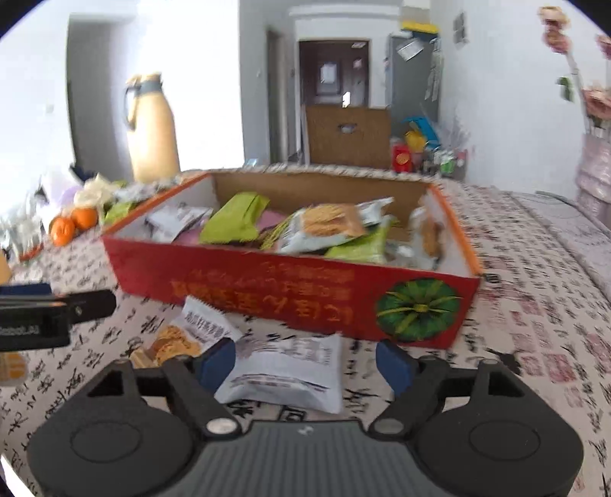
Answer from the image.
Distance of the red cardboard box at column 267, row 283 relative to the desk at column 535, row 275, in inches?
approx. 13.0 inches
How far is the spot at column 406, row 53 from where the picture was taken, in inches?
approx. 82.7 inches
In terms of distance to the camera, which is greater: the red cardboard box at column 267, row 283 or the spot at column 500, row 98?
the spot at column 500, row 98
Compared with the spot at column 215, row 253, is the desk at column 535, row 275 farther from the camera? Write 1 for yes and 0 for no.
1
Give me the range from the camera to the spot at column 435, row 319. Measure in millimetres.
approx. 181 millimetres
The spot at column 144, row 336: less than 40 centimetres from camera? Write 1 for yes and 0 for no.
1
